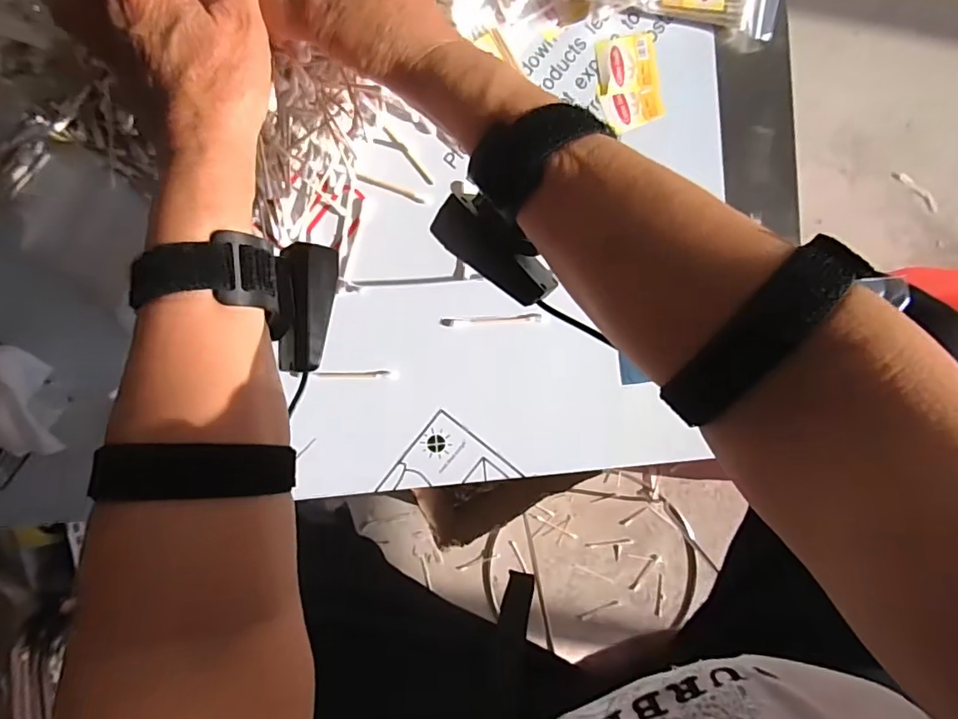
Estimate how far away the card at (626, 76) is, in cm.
39.2
